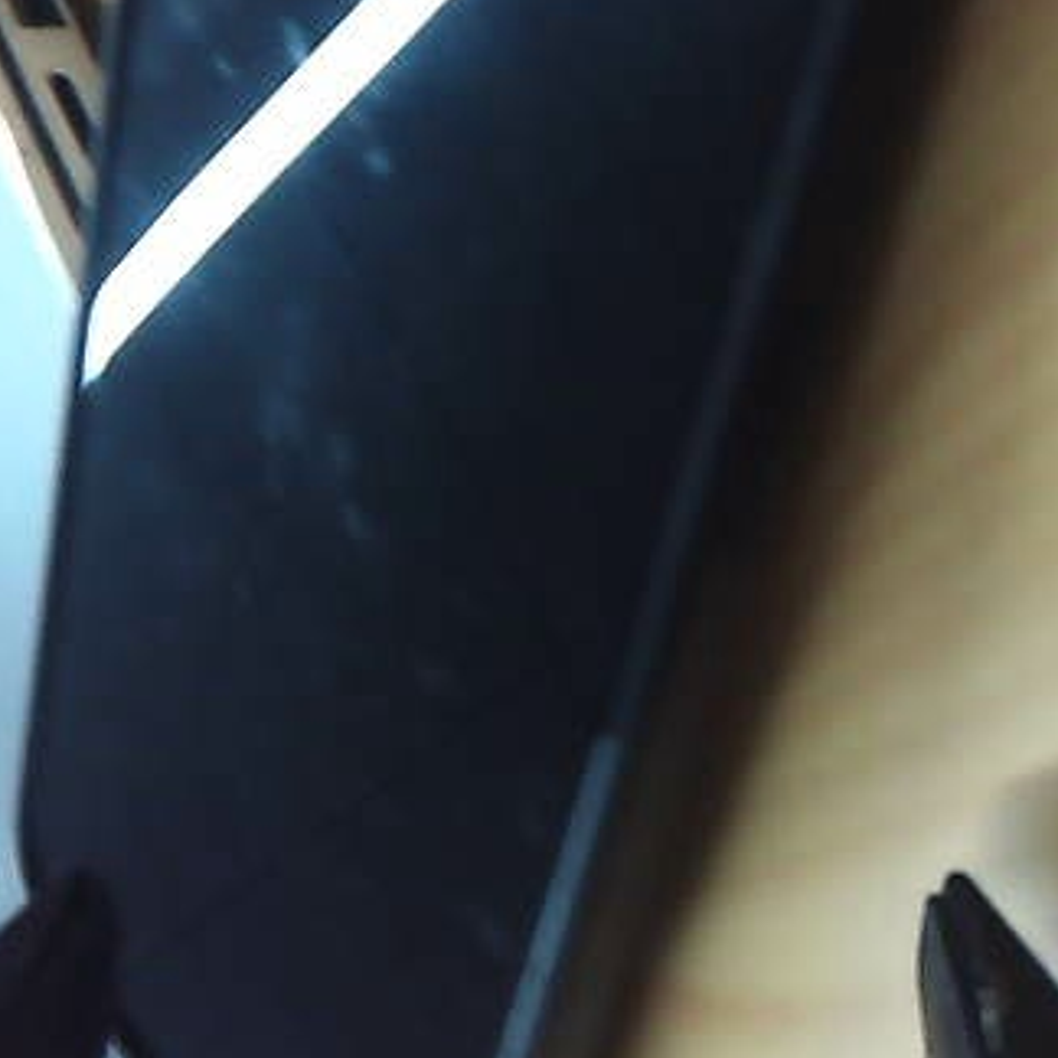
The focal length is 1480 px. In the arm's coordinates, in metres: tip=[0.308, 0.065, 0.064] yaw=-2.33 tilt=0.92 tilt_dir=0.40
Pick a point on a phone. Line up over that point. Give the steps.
Phone: pixel (455, 328)
Where the gripper would land: (870, 778)
Gap right in the picture ≈ -0.026 m
Gap up in the picture ≈ 0.033 m
Picture right, in the arm's axes = (cos(yaw), sin(yaw)) = (cos(-2.33), sin(-2.33)) = (-0.688, -0.725)
Picture up, in the arm's axes = (-sin(yaw), cos(yaw)) = (0.725, -0.688)
Move = gap right × picture right + gap up × picture up = -0.026 × (-0.688, -0.725) + 0.033 × (0.725, -0.688) = (0.042, -0.004) m
Goal = tip + move = (0.308, 0.065) + (0.042, -0.004) = (0.350, 0.061) m
Distance to move = √(0.042² + (-0.004)²) = 0.042 m
Lined up before the move (within 0.02 m)? 0.042 ≥ 0.02, so no
